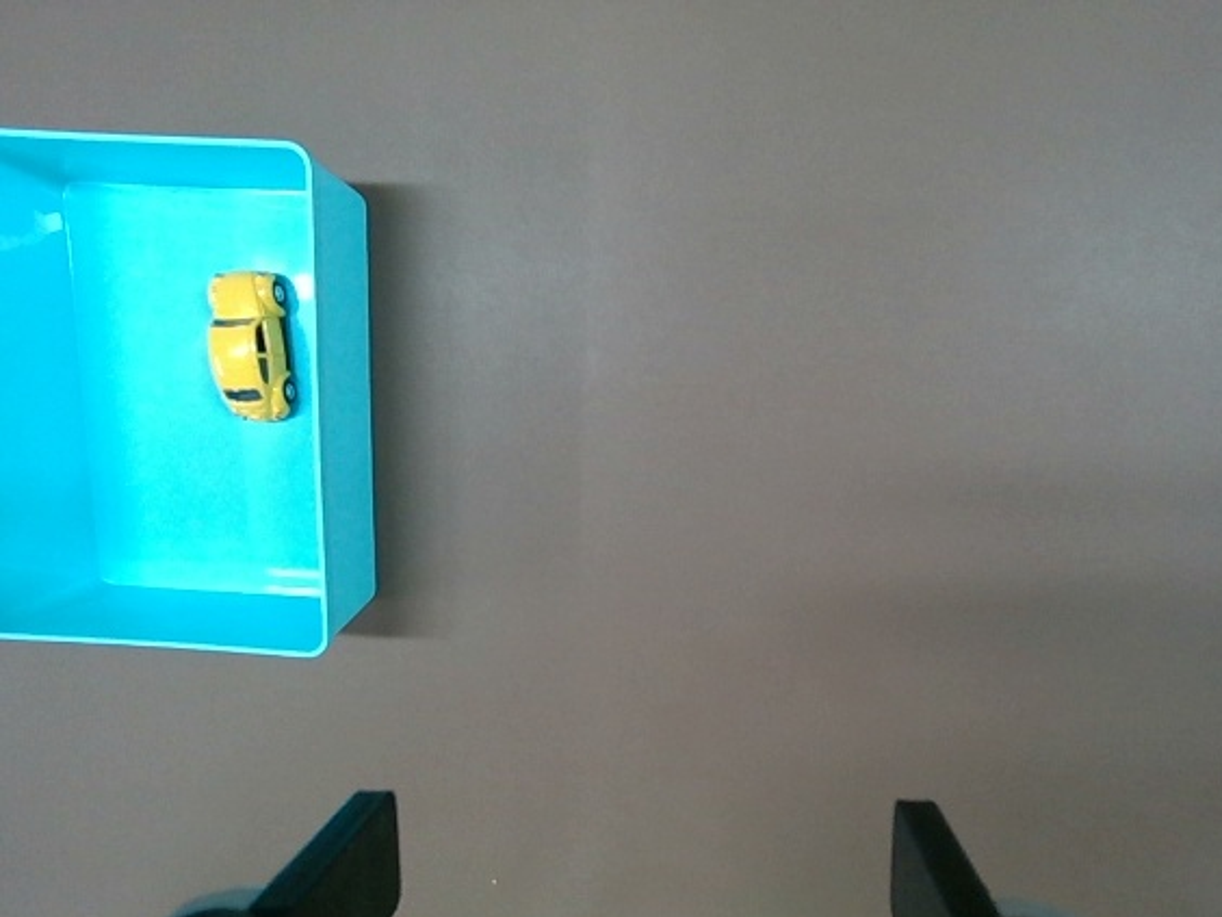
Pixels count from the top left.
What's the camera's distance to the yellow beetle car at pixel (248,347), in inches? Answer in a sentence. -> From the lens, the yellow beetle car at pixel (248,347) is about 22.6 in away.
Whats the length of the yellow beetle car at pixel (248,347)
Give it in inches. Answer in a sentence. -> At full length, the yellow beetle car at pixel (248,347) measures close to 4.0 in.
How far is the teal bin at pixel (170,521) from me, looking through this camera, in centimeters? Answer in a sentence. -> Relative to the camera, the teal bin at pixel (170,521) sits at a depth of 64.4 cm.
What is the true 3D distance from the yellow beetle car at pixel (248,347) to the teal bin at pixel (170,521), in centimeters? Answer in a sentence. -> The yellow beetle car at pixel (248,347) and the teal bin at pixel (170,521) sit about 16.9 cm from each other.
